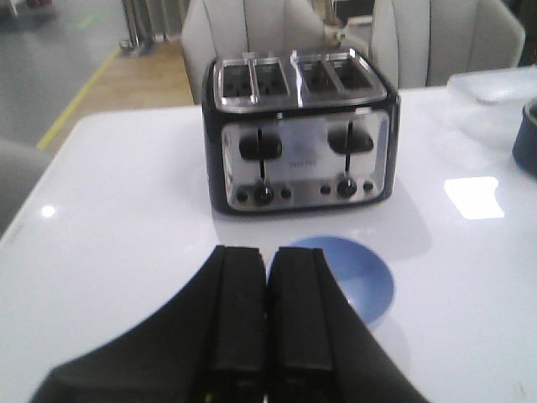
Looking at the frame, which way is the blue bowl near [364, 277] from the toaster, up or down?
down
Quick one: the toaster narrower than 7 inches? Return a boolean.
False
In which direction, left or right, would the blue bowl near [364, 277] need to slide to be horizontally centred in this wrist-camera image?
left
